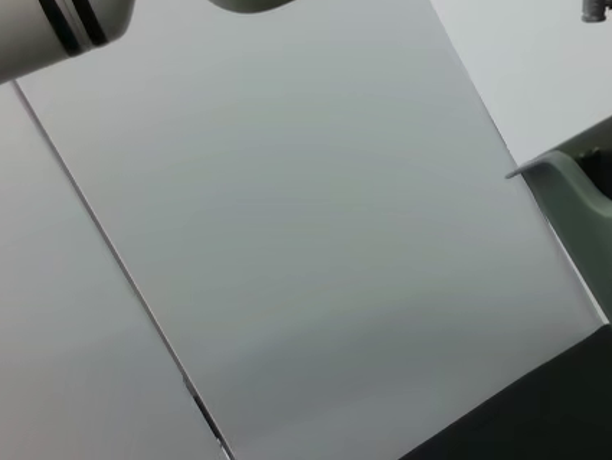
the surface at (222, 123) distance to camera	0.795 m
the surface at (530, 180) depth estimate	0.456 m
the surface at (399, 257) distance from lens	0.834 m
